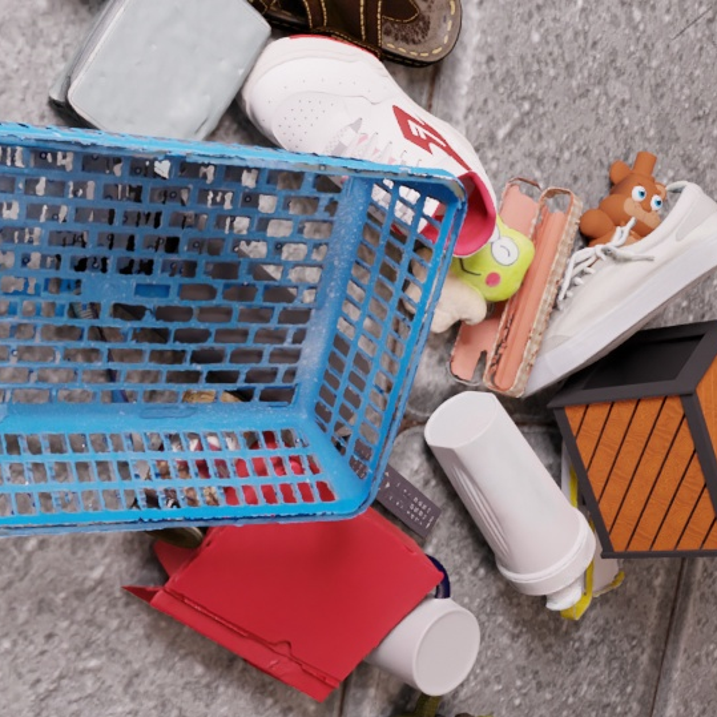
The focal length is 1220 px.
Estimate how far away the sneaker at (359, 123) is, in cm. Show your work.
Edge pixels: (256, 59), (497, 210)
True size parallel to the image plane ≈ 20.7 cm
Size in the image = √((497 - 256)² + (210 - 59)²) = 284 px
Distance from the camera = focal length × true size / size in the image = 1220 × 20.7 / 284 = 88.9 cm
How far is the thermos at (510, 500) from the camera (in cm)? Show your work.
Edge pixels: (440, 404), (580, 595)
True size parallel to the image plane ≈ 21.6 cm
Size in the image = √((580 - 440)² + (595 - 404)²) = 237 px
Distance from the camera = focal length × true size / size in the image = 1220 × 21.6 / 237 = 111.2 cm
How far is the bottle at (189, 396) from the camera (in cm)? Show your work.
Edge pixels: (214, 391), (171, 544)
True size parallel to the image plane ≈ 11.4 cm
Size in the image = √((214 - 171)² + (544 - 391)²) = 159 px
Distance from the camera = focal length × true size / size in the image = 1220 × 11.4 / 159 = 87.5 cm
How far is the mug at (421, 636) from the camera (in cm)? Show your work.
Edge pixels: (444, 569), (368, 662)
True size parallel to the image plane ≈ 10.3 cm
Size in the image = √((444 - 368)² + (662 - 569)²) = 120 px
Distance from the camera = focal length × true size / size in the image = 1220 × 10.3 / 120 = 104.7 cm
